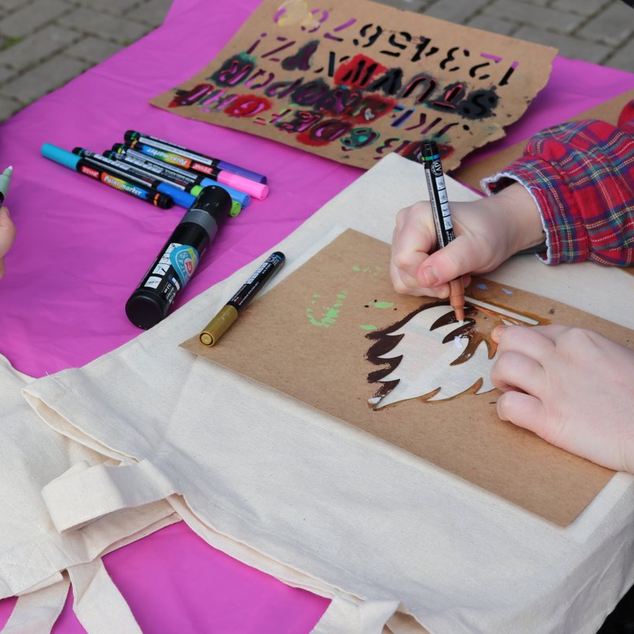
Can you estimate how wide the large black paint marker bottle actually is, in cm?
approximately 3.0 centimeters

Please work out how wide the gold paint marker at <240, 299> is. Report lengths in cm.
approximately 1.2 centimeters

